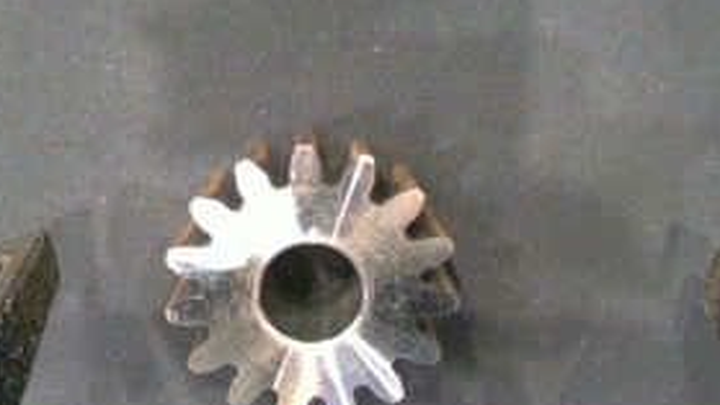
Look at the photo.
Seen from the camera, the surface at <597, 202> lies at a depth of 14.6 cm.
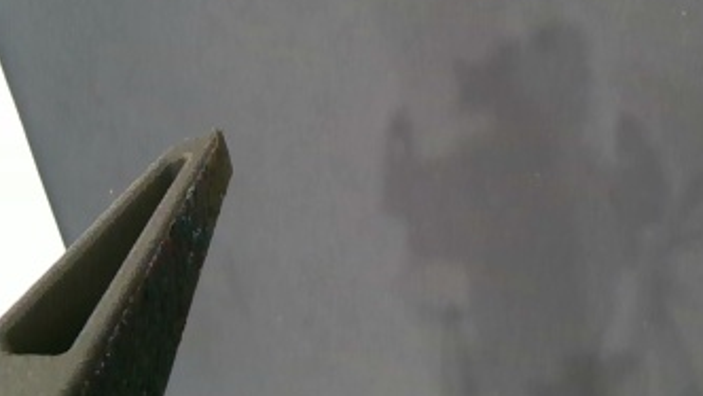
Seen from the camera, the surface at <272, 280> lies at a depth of 37.0 cm.
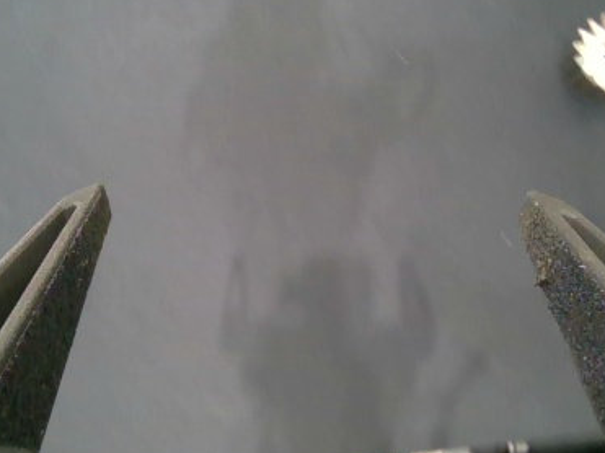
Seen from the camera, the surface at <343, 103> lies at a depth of 34.8 cm.
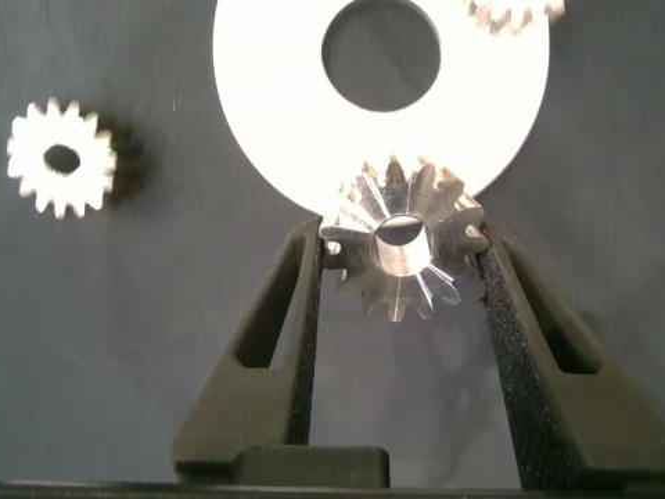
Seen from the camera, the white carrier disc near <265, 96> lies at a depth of 19.0 cm.
